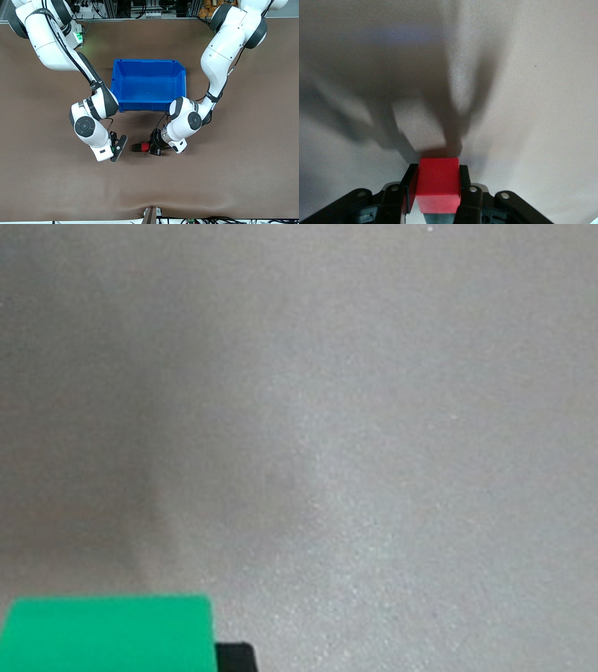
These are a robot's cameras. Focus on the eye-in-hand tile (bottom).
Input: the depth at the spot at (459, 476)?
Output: 21.4 cm
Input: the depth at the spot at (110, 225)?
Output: 19.3 cm
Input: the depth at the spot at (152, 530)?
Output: 20.4 cm
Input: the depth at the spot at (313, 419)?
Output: 20.7 cm
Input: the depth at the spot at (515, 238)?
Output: 20.9 cm
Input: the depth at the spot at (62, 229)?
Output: 19.1 cm
